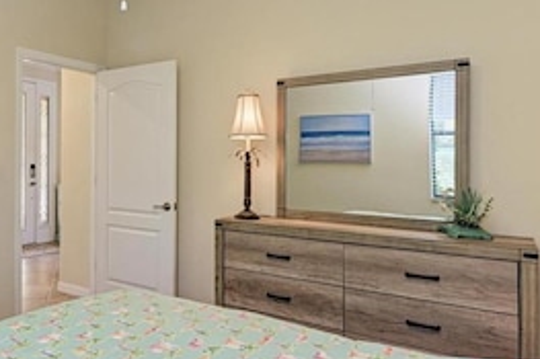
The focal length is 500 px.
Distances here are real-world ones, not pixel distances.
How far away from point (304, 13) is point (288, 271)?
1.69 meters

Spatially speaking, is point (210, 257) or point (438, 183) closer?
point (438, 183)

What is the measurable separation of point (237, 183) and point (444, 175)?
129 cm

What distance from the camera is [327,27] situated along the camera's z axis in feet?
11.3

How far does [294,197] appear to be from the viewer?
138 inches

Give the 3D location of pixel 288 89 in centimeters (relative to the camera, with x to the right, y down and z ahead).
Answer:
(8, -61, 352)

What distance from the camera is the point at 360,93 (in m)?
3.32

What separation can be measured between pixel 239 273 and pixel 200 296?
2.55 ft

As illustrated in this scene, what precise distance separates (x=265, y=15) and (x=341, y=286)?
1.88m

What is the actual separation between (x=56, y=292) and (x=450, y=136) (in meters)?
3.66

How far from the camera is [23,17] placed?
3297 mm

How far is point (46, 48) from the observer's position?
3.50m

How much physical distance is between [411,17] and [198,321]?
2.24 meters

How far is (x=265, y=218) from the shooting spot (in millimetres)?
3451

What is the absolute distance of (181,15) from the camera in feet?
12.7

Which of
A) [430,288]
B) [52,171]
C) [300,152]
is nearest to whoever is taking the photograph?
[430,288]

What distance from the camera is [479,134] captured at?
3108mm

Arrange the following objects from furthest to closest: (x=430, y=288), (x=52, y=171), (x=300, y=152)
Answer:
1. (x=52, y=171)
2. (x=300, y=152)
3. (x=430, y=288)

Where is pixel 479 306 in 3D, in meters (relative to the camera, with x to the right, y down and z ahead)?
(0.88, 0.57, 2.68)

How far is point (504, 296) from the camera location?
8.67 feet

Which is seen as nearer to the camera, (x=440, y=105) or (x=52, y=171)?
(x=440, y=105)

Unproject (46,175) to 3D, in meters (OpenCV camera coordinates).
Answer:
(-3.42, -0.05, 7.09)

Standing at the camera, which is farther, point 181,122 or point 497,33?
point 181,122
